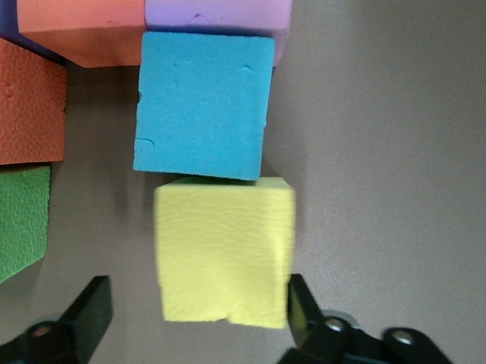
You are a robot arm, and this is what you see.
How far from the tips of my gripper is the light blue foam cube at (204, 85), in inches? ~3.8 inches.
What horizontal-and-vertical displacement aligns the gripper with the yellow block at (224, 232), in inches? 0.5 inches to the right, 1.3 inches up.
Does the end effector need a leftward or rightward shift to align with the pink block at (81, 8)? Left.
